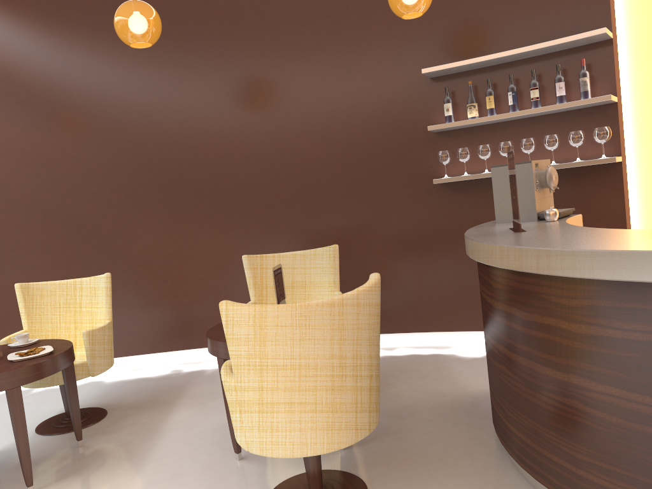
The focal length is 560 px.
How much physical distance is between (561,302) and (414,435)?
1422 millimetres

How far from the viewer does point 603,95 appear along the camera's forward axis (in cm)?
406

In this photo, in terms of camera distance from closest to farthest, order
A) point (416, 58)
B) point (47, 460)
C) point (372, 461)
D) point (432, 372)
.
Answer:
point (372, 461) → point (47, 460) → point (432, 372) → point (416, 58)

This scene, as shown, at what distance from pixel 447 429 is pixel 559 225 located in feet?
4.22

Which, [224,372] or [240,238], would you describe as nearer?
[224,372]

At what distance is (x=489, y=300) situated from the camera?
8.72 feet

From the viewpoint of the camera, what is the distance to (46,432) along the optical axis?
3.87m

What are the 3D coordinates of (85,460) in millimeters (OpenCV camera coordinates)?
(-1429, 1282, 3348)

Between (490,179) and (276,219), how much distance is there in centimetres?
190

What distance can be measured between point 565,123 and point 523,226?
1714mm

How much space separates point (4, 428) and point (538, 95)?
4577 mm

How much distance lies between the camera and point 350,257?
5045mm

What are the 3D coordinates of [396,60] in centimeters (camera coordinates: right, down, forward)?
(59, -154, 473)

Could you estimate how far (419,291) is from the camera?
16.1 ft

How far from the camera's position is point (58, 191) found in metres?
5.22

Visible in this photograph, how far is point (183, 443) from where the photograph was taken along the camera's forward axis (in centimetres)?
342

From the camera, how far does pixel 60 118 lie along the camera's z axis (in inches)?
203

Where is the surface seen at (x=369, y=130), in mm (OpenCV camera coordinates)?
(376, -986, 4871)

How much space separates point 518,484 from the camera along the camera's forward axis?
8.31 ft

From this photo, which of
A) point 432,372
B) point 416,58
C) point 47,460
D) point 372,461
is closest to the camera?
point 372,461

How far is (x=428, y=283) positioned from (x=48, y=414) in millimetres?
3183

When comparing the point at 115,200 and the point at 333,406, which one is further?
the point at 115,200

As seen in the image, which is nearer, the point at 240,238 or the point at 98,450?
the point at 98,450
